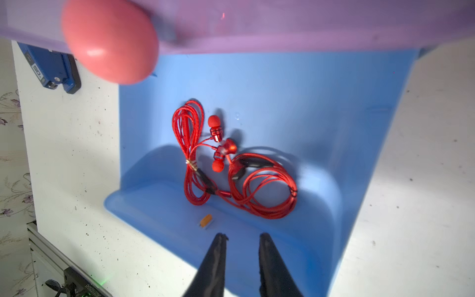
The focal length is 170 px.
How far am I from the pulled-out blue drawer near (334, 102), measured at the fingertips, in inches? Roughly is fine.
4
